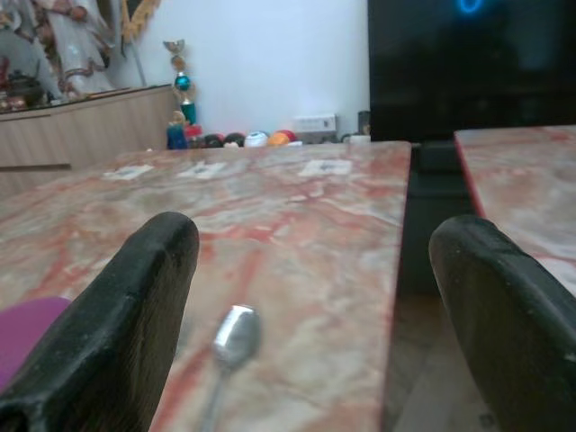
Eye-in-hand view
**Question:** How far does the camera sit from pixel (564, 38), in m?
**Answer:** 0.908 metres

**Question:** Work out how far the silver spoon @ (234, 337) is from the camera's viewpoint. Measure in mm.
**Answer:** 296 millimetres

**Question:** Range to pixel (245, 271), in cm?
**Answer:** 41.9 centimetres

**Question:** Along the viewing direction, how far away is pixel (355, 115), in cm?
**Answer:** 132.5 centimetres

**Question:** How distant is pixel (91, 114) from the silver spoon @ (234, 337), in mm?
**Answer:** 1147 millimetres

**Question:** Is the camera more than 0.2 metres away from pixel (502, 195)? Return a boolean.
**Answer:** true

